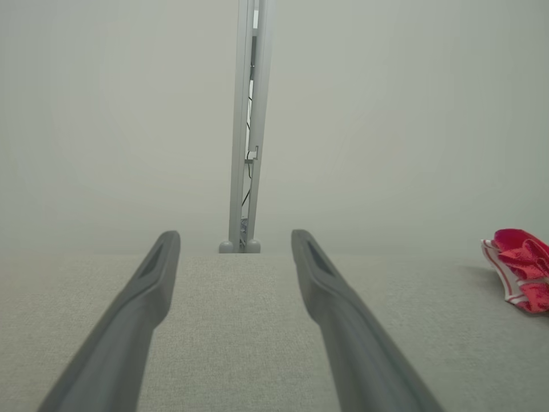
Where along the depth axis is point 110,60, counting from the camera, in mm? 555 mm.
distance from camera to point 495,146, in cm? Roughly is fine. It's 80 cm away.
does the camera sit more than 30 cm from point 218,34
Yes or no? yes
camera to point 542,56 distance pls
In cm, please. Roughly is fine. I'd say 73 cm.
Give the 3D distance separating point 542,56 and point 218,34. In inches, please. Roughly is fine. Around 31 in.
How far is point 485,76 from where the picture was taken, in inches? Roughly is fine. It's roughly 29 in from the lens.
